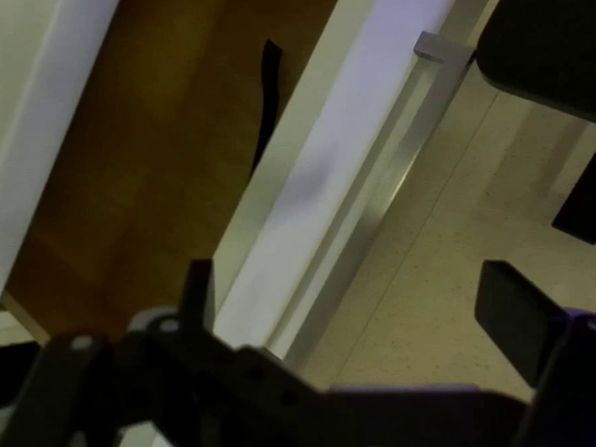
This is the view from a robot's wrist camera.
Query: Do you see a grey bar handle anywhere? Answer yes or no.
Result: yes
